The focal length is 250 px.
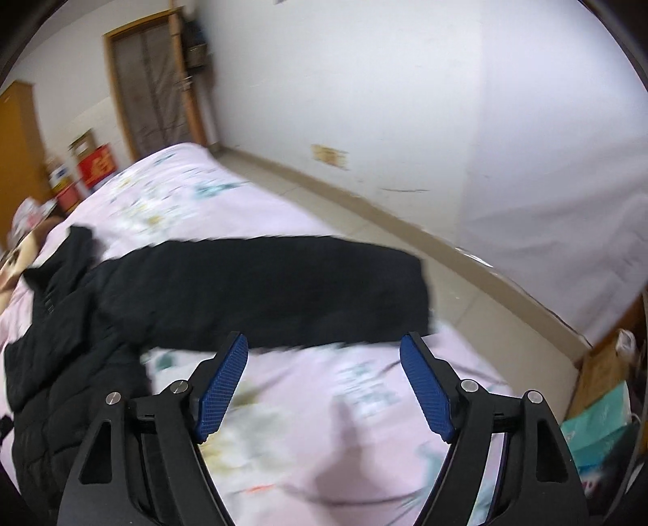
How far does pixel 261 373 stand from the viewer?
0.655 feet

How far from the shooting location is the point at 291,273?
0.241 meters

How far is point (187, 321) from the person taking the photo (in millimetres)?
236

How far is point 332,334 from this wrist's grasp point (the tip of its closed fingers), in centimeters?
7.6

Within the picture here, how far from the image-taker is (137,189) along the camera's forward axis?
23.51 inches

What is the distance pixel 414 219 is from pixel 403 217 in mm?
58

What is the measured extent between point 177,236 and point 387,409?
1.199 feet

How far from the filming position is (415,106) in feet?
2.108

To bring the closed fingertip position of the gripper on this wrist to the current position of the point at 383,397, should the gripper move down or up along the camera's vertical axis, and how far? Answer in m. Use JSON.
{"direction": "down", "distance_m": 0.057}

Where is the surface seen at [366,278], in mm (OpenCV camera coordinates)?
(40, 6, 221)

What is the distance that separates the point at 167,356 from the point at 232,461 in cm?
13.6

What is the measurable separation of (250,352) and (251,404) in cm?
5.1

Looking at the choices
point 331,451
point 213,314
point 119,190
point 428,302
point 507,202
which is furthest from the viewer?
point 119,190

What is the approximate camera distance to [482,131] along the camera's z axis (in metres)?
0.520

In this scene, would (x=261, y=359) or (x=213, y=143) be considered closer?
(x=261, y=359)

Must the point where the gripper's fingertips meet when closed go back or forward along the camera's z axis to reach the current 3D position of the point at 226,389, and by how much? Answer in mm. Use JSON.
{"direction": "back", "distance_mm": 48}

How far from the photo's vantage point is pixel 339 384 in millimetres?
179

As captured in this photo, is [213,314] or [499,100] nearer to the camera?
[213,314]

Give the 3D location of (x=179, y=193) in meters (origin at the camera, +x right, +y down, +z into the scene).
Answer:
(-0.290, -0.159, 0.431)

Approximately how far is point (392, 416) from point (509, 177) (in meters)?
0.720

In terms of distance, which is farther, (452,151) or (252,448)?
(452,151)

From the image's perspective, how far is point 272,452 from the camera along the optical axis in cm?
15.3

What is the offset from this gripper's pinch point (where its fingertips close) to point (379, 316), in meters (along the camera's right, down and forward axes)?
(0.045, 0.000, 0.068)

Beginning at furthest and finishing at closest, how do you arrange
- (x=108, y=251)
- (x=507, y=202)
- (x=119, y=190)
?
1. (x=119, y=190)
2. (x=507, y=202)
3. (x=108, y=251)

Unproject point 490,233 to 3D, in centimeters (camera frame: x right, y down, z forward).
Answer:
(55.8, -12.6, 68.1)

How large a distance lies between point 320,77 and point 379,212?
2.255 feet

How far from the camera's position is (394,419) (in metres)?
0.150
